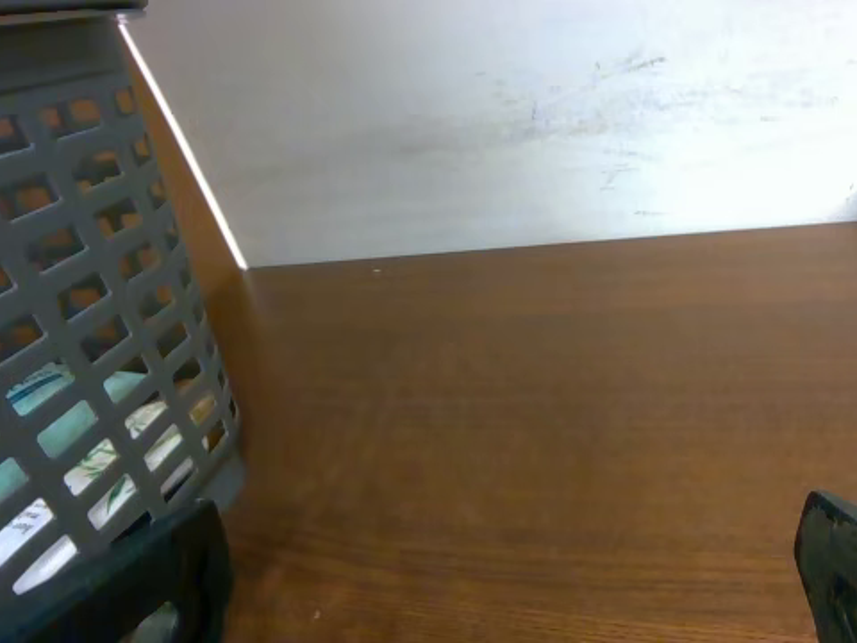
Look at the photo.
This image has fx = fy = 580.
The grey basket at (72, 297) lies roughly 262 millimetres from the fingertips.
